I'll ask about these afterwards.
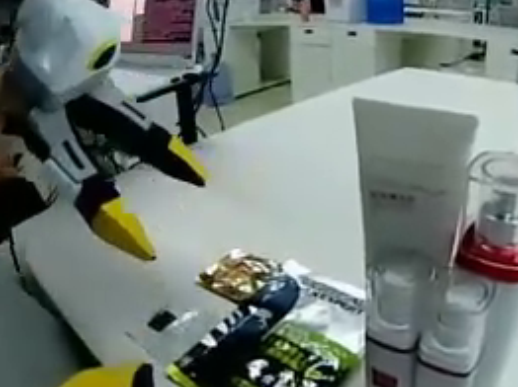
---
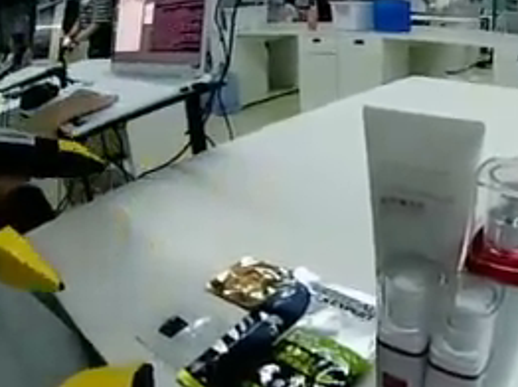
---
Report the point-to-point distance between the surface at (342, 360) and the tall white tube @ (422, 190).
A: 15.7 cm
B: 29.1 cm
A: 15.7 cm
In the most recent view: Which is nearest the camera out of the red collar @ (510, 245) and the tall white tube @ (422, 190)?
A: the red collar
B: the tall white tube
A: the red collar
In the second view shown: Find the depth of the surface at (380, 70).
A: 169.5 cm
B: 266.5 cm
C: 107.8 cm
B: 266.5 cm
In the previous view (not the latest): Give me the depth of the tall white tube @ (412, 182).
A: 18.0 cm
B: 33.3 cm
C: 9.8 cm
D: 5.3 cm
A: 18.0 cm
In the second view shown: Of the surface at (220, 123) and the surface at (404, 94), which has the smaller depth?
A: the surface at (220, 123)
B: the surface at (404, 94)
B: the surface at (404, 94)
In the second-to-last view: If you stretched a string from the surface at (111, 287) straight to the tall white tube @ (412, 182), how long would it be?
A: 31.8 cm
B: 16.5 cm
A: 31.8 cm
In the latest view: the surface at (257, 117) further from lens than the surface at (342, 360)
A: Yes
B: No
A: Yes
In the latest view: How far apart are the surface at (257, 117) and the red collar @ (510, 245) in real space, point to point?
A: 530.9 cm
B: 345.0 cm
B: 345.0 cm
